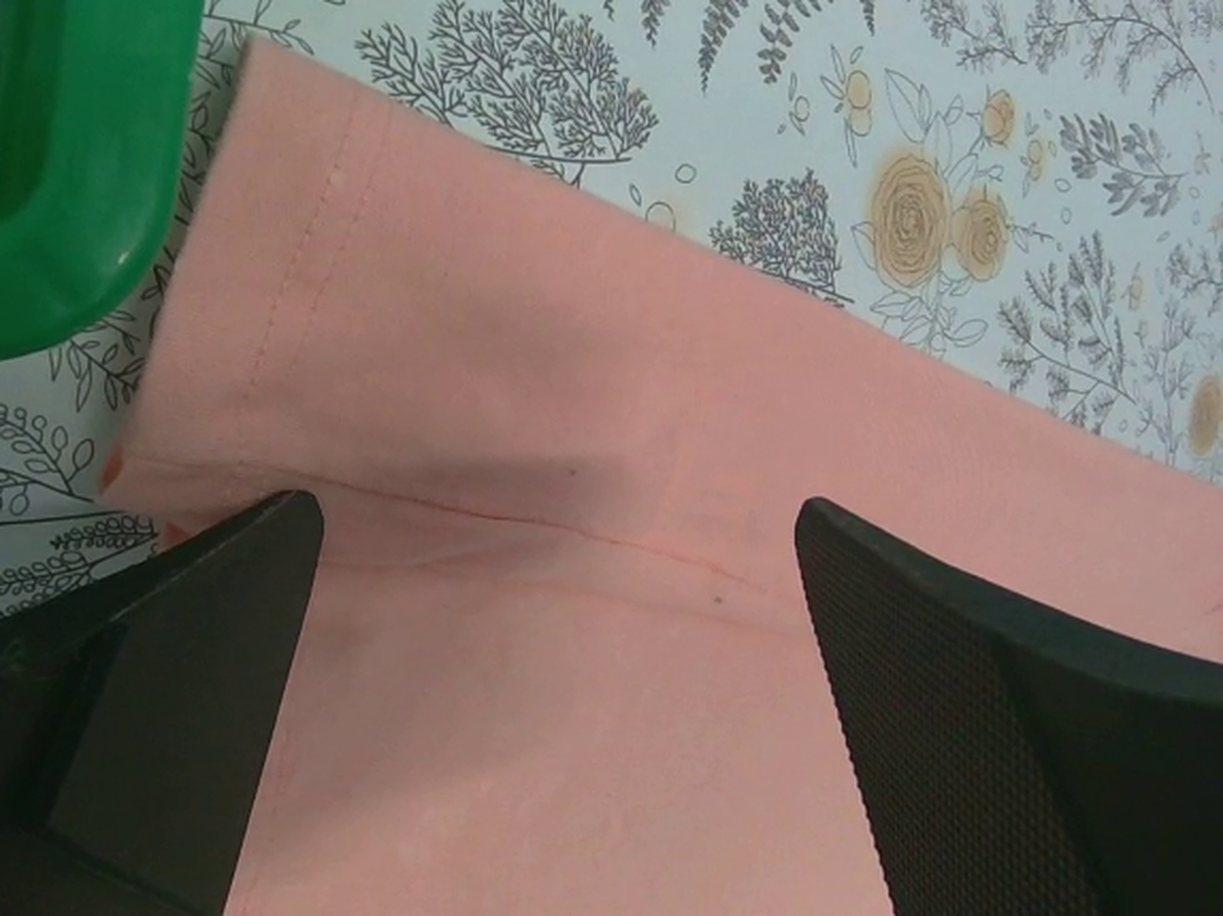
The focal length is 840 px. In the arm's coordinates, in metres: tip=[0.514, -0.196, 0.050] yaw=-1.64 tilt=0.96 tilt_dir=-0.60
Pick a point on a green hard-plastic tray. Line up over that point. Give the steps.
Green hard-plastic tray: at (67, 30)
Where the gripper would land: (475, 490)
Offset right in the image ≈ -0.075 m
Offset up in the image ≈ 0.059 m
Image right, in the arm's axes = (cos(yaw), sin(yaw)) = (cos(-1.64), sin(-1.64)) = (-0.069, -0.998)
Image up, in the arm's axes = (-sin(yaw), cos(yaw)) = (0.998, -0.069)
Move = offset right × image right + offset up × image up = -0.075 × (-0.069, -0.998) + 0.059 × (0.998, -0.069) = (0.064, 0.071) m
Target = tip + move = (0.514, -0.196) + (0.064, 0.071) = (0.578, -0.125) m
Length of the move = √(0.064² + 0.071²) = 0.096 m
Already lined up (within 0.02 m)? 0.096 ≥ 0.02, so no
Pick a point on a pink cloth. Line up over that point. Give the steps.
Pink cloth: at (563, 424)
Where the gripper would land: (475, 490)
Offset right in the image ≈ 0.020 m
Offset up in the image ≈ 0.012 m
Image right, in the arm's axes = (cos(yaw), sin(yaw)) = (cos(-1.64), sin(-1.64)) = (-0.069, -0.998)
Image up, in the arm's axes = (-sin(yaw), cos(yaw)) = (0.998, -0.069)
Move = offset right × image right + offset up × image up = 0.020 × (-0.069, -0.998) + 0.012 × (0.998, -0.069) = (0.011, -0.021) m
Target = tip + move = (0.514, -0.196) + (0.011, -0.021) = (0.525, -0.217) m
Length of the move = √(0.011² + (-0.021)²) = 0.024 m
Already lined up (within 0.02 m)? 0.024 ≥ 0.02, so no
